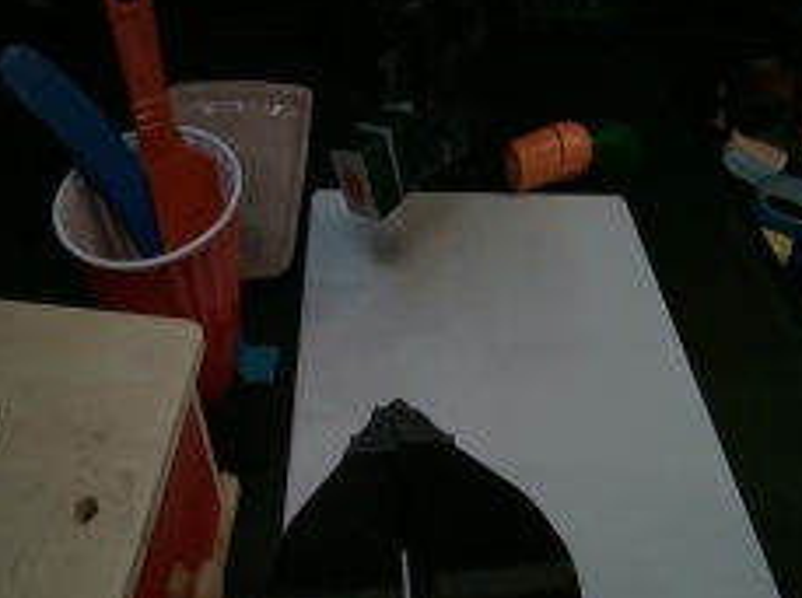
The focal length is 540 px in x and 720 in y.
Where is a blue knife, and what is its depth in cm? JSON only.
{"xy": [106, 162], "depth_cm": 28.6}
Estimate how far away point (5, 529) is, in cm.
18.2
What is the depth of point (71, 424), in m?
0.204
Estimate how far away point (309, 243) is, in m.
0.413
